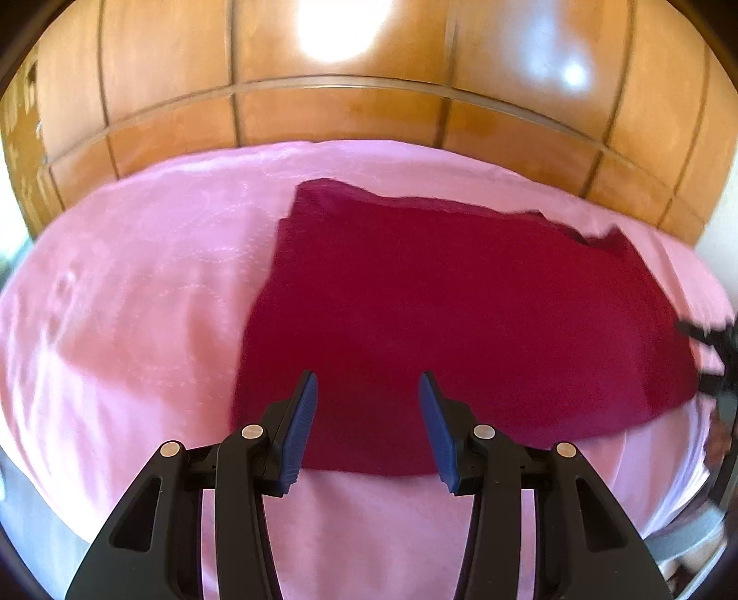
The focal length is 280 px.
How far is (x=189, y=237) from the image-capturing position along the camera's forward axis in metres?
0.26

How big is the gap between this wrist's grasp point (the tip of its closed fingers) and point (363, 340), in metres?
0.05

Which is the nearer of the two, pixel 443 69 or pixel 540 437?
pixel 540 437

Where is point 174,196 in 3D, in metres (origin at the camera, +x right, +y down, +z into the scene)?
(-0.285, -0.161, 0.323)

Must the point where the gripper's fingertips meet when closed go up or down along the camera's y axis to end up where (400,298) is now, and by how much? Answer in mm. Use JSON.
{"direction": "up", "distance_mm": 41}

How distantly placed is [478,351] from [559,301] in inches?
4.23

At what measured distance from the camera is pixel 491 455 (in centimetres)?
6.5

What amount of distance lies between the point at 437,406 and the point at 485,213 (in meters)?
0.25

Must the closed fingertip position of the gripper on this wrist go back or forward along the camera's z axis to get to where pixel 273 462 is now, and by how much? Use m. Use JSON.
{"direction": "back", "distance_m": 0.063}

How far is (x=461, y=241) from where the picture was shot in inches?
9.55

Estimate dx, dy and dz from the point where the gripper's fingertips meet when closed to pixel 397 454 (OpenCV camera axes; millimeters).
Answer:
(16, 44, 6)

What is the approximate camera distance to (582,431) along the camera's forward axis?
0.461 feet

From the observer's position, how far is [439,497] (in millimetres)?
123

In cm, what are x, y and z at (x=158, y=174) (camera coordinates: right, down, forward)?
(-40.0, -25.2, 38.6)

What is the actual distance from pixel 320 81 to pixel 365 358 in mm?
486

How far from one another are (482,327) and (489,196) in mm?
251

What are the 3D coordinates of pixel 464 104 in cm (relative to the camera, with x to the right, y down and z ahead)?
(17.6, -37.1, 40.2)

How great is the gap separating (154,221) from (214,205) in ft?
0.30

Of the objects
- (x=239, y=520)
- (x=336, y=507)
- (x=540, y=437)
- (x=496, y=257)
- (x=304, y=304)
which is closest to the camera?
(x=239, y=520)

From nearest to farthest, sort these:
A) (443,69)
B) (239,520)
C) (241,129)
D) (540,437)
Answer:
(239,520) → (540,437) → (443,69) → (241,129)

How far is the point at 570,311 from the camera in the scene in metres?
0.21

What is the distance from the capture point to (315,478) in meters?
0.13

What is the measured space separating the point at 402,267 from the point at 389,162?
271 millimetres

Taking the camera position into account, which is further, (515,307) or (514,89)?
(514,89)

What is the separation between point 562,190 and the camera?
0.50m

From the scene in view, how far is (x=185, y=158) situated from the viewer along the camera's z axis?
0.43 metres

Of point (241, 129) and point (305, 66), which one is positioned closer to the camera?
point (305, 66)
